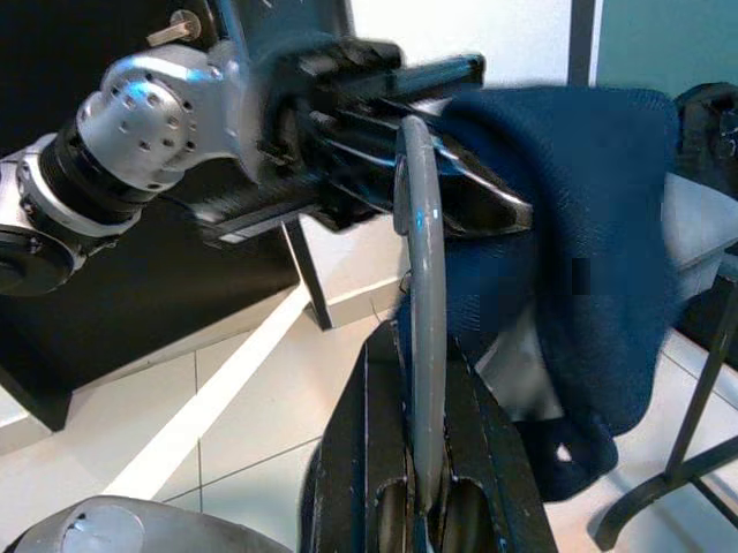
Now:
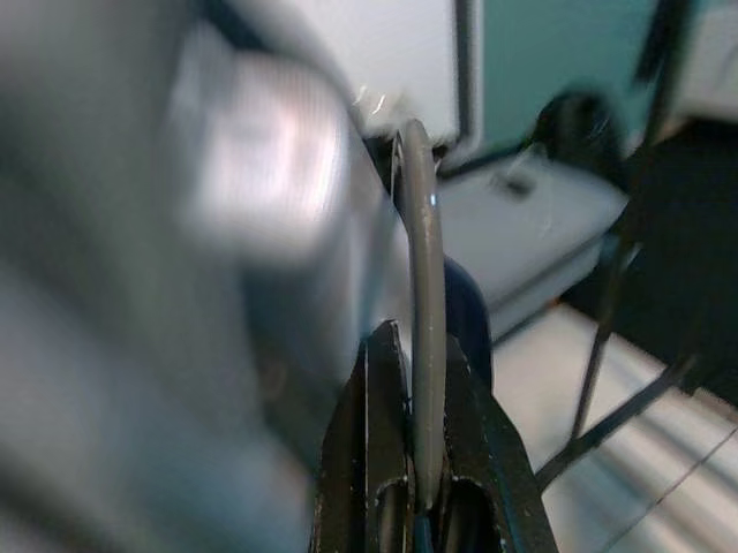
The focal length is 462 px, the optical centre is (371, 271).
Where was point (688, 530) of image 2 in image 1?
out of view
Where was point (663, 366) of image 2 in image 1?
out of view
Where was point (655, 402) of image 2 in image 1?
out of view
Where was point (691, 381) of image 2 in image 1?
out of view
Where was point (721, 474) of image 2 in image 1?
out of view
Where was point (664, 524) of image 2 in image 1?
out of view
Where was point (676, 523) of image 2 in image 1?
out of view
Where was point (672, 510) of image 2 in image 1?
out of view
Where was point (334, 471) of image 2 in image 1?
on the gripper
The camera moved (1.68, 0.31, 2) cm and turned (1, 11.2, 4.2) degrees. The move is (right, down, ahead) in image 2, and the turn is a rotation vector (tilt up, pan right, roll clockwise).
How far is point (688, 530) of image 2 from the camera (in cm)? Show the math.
Same point in image 1: out of view, so can't triangulate
Depth ~ 76.7 cm
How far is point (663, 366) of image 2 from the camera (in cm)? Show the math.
Same point in image 1: out of view, so can't triangulate
Depth ~ 93.5 cm
